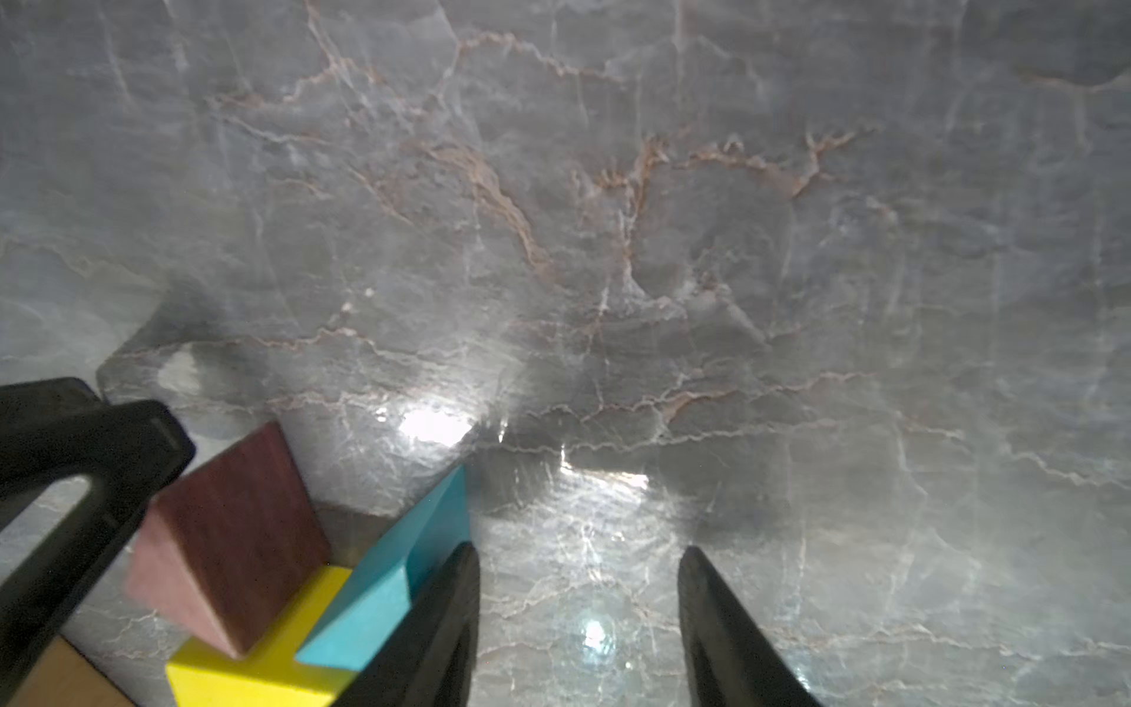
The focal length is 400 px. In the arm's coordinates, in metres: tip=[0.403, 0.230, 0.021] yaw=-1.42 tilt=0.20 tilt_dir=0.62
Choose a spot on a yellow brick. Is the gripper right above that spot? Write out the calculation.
Yellow brick: at (268, 679)
Going straight down, the gripper lands at: (577, 539)
Error right in the image ~ -0.067 m
Error up in the image ~ -0.017 m
Image right, in the arm's axes = (cos(yaw), sin(yaw)) = (cos(-1.42), sin(-1.42)) = (0.150, -0.989)
Image up, in the arm's axes = (-sin(yaw), cos(yaw)) = (0.989, 0.150)
Move = error right * image right + error up * image up = -0.067 * (0.150, -0.989) + (-0.017) * (0.989, 0.150) = (-0.027, 0.064) m
Goal = tip + move = (0.403, 0.230) + (-0.027, 0.064) = (0.376, 0.294) m
Distance to move = sqrt((-0.027)**2 + 0.064**2) = 0.069 m
Lined up (within 0.02 m)? 0.069 >= 0.02, so no
